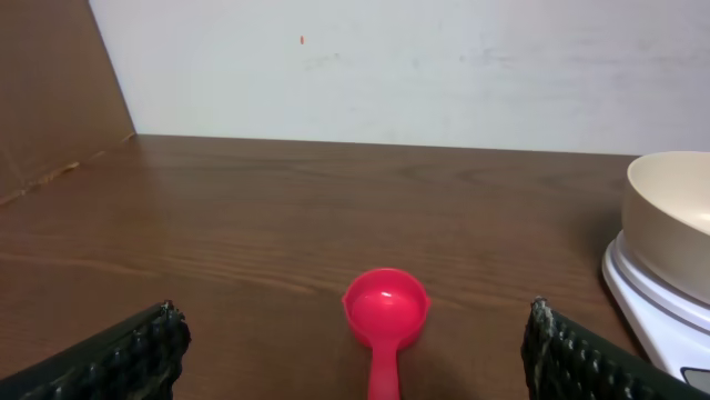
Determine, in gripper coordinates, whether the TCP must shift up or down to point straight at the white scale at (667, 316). down
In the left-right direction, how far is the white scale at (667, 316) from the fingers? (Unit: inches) 9.1 inches right
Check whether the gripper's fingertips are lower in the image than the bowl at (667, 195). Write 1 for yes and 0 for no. 1
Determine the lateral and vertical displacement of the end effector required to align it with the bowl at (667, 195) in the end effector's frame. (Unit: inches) 11.3 inches right, then 2.7 inches down
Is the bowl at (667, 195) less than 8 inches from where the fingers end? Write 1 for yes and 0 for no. 0
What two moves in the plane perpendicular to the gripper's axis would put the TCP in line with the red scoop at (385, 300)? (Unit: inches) 0.9 inches right, then 5.2 inches down
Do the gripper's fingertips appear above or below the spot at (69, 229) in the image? below
